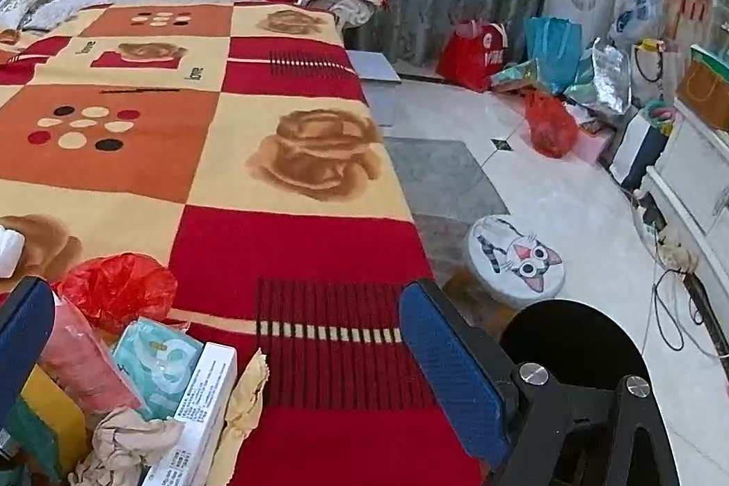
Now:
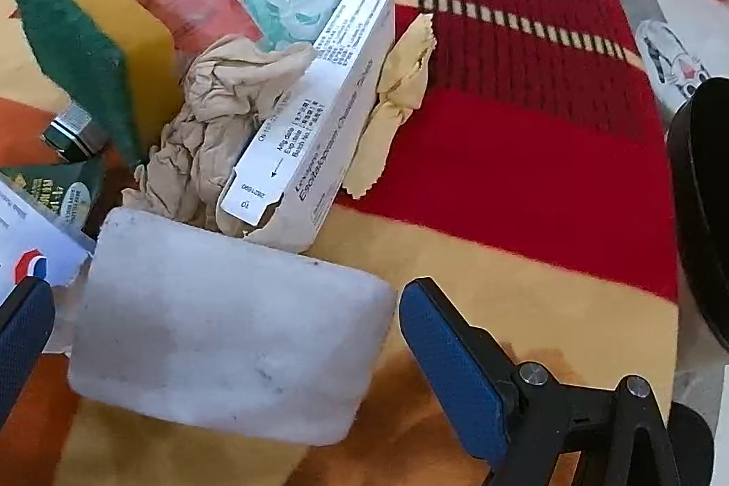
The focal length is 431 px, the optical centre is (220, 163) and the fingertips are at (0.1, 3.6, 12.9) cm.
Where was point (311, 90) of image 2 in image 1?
[180, 443]
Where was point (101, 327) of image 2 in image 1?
out of view
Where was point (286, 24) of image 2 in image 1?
[157, 382]
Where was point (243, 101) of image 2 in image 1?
[136, 457]
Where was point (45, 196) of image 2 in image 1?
out of view
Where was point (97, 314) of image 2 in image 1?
out of view
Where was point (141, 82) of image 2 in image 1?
[65, 445]
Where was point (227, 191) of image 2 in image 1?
out of view
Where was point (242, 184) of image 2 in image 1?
out of view
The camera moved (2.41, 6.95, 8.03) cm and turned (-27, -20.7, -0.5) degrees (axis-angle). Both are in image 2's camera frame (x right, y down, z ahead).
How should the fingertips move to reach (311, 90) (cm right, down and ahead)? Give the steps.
Same point in image 1: (180, 443)
Lens distortion: too large to triangulate
Depth by eye ≈ 14.8 cm
Right of the camera = (x − centre x) × depth ÷ focal length = (311 − 220) × 14.8 ÷ 431 = 3.1 cm
Down from the camera = (y − centre y) × depth ÷ focal length = (90 − 163) × 14.8 ÷ 431 = -2.5 cm
From the fingertips = (right, down, depth) − fingertips = (3.1, -2.5, 14.8) − (0.1, 3.6, 12.9) = (3.0, -6.1, 1.9) cm
Between the fingers? no
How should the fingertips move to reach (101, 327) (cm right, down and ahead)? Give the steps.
Same point in image 1: out of view, so can't triangulate
Depth by eye ≈ 11.0 cm
Right of the camera ≈ -3.3 cm
Down from the camera ≈ 4.5 cm
From the fingertips = (right, down, depth) − fingertips = (-3.3, 4.5, 11.0) − (0.1, 3.6, 12.9) = (-3.4, 0.9, -1.9) cm
Between the fingers? maybe
